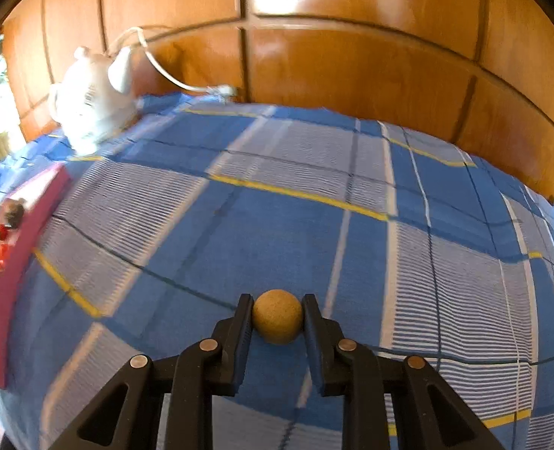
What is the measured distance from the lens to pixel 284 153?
240 millimetres

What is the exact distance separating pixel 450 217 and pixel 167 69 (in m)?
0.538

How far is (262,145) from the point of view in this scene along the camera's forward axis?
0.252 meters

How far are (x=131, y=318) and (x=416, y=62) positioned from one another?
45.9 centimetres

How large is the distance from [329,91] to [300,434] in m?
0.421

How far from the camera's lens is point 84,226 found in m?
0.165

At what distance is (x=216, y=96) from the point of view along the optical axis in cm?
36.9

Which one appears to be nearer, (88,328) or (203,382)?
(203,382)

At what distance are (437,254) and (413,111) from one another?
0.928ft

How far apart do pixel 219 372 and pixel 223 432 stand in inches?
2.13

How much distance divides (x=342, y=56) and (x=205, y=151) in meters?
0.261

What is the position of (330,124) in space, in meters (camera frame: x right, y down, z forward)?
(0.073, -0.139, 0.294)

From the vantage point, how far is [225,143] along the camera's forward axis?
0.255m

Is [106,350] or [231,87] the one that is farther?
[231,87]

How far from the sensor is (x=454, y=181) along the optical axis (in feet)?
0.727

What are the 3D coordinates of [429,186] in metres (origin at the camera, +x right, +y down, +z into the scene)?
(0.166, -0.045, 0.211)

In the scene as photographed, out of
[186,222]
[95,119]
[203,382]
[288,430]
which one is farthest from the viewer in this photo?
[95,119]

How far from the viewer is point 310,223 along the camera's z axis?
0.174 metres

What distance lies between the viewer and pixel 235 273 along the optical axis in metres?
0.143

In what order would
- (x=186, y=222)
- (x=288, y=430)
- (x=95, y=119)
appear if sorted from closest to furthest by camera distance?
(x=288, y=430)
(x=186, y=222)
(x=95, y=119)

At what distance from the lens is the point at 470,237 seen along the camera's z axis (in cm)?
16.5

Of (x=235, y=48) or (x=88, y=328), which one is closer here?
(x=88, y=328)

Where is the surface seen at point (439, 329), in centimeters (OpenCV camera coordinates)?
(10.6, 6.6, 11.2)
